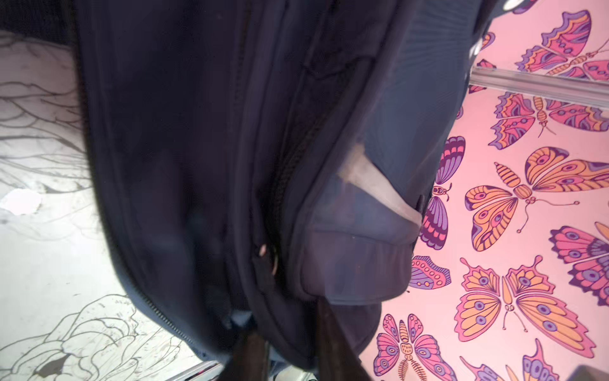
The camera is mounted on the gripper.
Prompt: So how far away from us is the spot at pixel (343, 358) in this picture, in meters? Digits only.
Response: 0.061

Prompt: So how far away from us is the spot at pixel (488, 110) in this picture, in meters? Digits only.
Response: 0.632

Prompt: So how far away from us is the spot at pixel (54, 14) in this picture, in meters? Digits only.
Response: 0.077

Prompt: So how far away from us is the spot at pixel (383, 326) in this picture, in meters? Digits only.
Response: 0.670

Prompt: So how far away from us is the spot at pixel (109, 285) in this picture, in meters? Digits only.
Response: 0.141

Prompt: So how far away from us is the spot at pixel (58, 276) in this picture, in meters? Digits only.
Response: 0.118

